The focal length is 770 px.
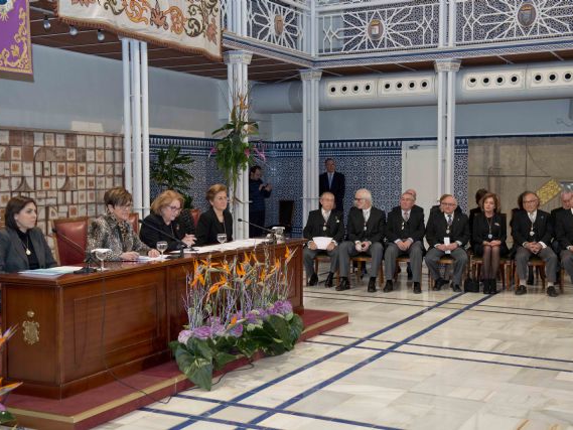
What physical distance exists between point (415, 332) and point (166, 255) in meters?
2.41

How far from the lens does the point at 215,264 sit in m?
5.55

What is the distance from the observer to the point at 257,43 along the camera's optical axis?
9.67 m

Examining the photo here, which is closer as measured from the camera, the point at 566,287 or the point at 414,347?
the point at 414,347

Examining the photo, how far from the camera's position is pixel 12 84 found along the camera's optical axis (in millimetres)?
8722

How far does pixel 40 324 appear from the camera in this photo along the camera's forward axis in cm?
432

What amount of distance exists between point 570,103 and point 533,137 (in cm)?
71

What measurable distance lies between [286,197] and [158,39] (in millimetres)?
5815

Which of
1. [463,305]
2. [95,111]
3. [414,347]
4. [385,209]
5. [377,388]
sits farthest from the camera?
[385,209]

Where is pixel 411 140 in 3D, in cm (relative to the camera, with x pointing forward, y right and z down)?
(1237, 201, -120)

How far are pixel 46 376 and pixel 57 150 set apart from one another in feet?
17.0

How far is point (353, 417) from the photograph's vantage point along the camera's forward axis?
14.2 feet

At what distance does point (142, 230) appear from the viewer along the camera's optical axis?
20.8 ft

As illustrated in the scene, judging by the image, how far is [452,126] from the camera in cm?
1030

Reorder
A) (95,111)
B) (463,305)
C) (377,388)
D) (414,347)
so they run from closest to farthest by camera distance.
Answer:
1. (377,388)
2. (414,347)
3. (463,305)
4. (95,111)

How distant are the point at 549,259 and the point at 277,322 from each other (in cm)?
415

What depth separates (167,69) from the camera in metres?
11.1

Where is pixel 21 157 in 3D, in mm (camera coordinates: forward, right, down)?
(8604, -2963, -642)

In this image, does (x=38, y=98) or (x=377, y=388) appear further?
(x=38, y=98)

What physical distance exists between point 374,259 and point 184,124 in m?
4.08

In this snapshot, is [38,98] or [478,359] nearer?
[478,359]

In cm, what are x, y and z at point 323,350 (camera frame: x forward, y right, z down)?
(595, 29, 105)

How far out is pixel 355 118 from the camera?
12.8 m
